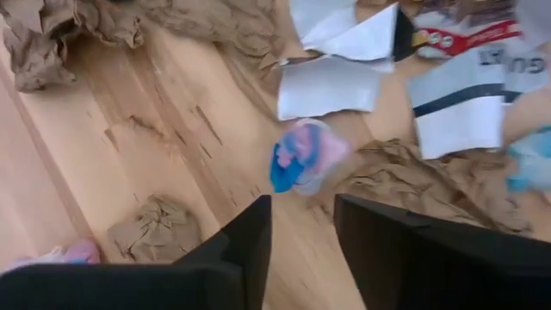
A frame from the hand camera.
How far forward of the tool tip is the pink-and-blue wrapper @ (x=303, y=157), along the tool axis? 6.7 centimetres
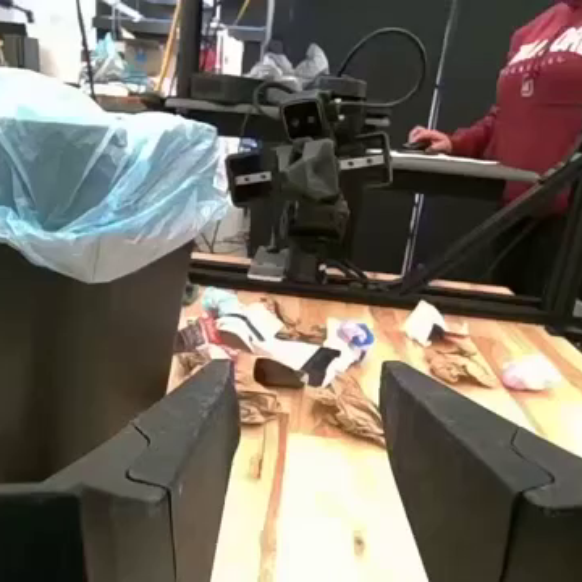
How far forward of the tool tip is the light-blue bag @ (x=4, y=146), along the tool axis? 14.0 centimetres
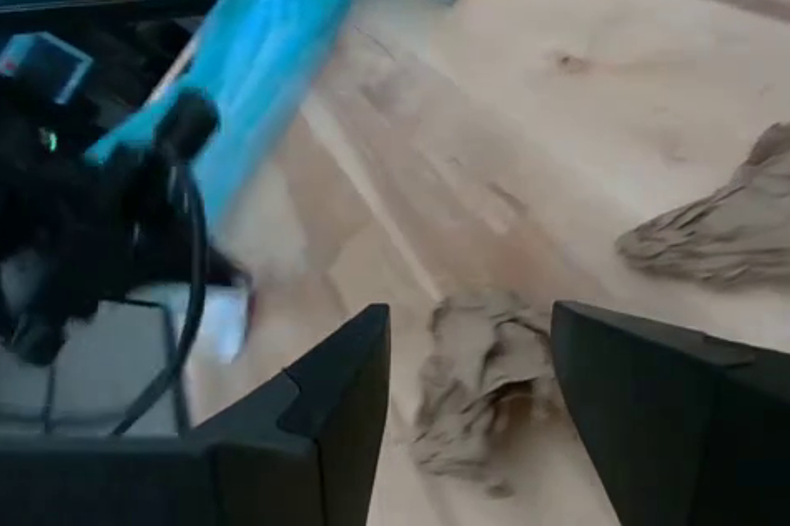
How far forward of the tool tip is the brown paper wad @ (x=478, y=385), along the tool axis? 6.5 centimetres
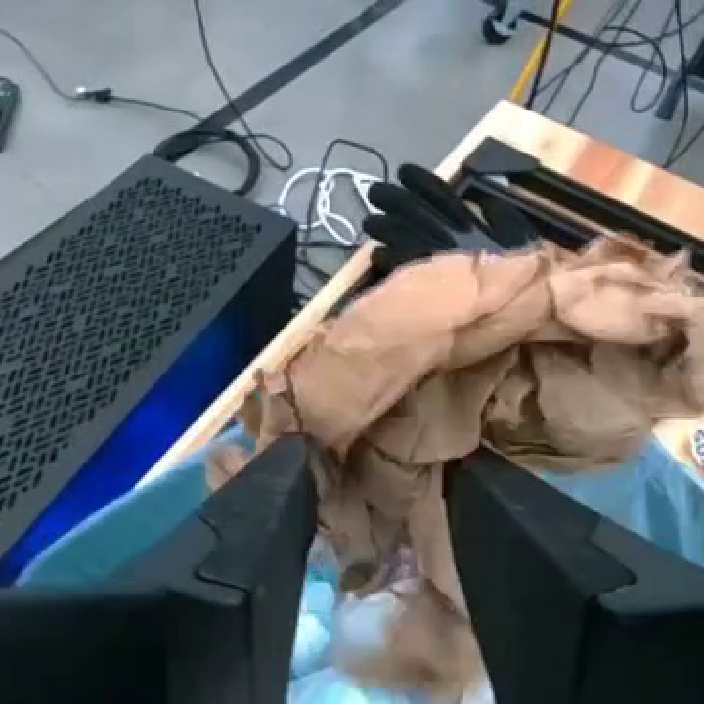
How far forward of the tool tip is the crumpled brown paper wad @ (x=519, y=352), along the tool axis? 0.7 centimetres
